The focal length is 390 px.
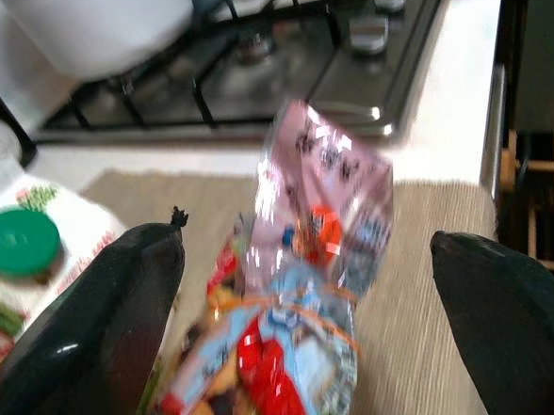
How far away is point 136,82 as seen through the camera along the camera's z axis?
1.434ft

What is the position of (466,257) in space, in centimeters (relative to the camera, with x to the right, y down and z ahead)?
(4.2, 1.1, 8.4)

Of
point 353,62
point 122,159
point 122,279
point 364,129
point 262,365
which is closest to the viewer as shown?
point 122,279

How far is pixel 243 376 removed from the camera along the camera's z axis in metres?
0.128

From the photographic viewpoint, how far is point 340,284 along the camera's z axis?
0.150 meters

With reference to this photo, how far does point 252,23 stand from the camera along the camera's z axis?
472 mm

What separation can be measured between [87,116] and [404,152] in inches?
14.67

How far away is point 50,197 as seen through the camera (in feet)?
0.559

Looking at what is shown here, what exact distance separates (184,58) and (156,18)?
6.9cm

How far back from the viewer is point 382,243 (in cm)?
15.4

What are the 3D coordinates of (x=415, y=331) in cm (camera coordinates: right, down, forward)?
(6.2, 5.6, 17.2)

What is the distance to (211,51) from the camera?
0.454 metres

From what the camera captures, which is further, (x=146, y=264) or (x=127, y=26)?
(x=127, y=26)

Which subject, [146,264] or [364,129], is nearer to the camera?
[146,264]

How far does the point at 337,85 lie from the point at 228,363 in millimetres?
237

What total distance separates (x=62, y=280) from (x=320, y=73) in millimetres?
255

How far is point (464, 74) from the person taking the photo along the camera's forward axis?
28.5cm

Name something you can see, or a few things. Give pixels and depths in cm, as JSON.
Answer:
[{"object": "bag", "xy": [314, 289], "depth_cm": 14.4}, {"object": "green cap", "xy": [18, 242], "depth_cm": 14.4}]
